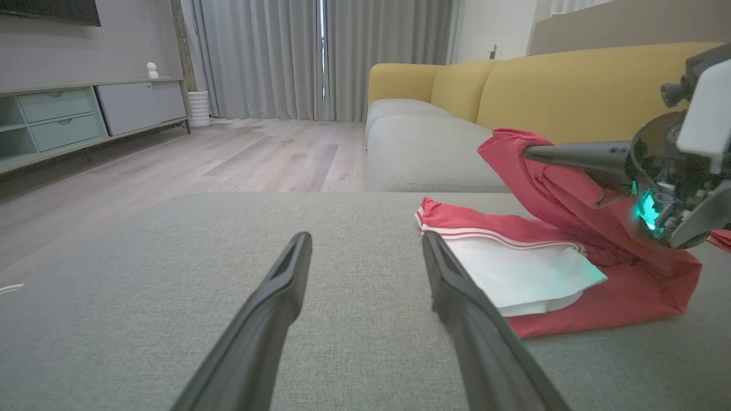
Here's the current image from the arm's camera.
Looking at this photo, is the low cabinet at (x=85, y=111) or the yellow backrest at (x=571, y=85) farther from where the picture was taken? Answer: low cabinet
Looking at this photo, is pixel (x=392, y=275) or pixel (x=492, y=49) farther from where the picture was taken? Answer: pixel (x=492, y=49)
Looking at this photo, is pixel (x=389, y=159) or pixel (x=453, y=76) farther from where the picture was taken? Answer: pixel (x=453, y=76)
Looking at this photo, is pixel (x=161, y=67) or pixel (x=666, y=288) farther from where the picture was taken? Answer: pixel (x=161, y=67)
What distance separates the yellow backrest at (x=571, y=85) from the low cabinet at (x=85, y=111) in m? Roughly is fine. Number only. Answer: 2.4
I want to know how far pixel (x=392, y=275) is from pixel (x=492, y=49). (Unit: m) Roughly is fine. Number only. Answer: 2.4
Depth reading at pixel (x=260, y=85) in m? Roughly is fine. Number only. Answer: 3.4
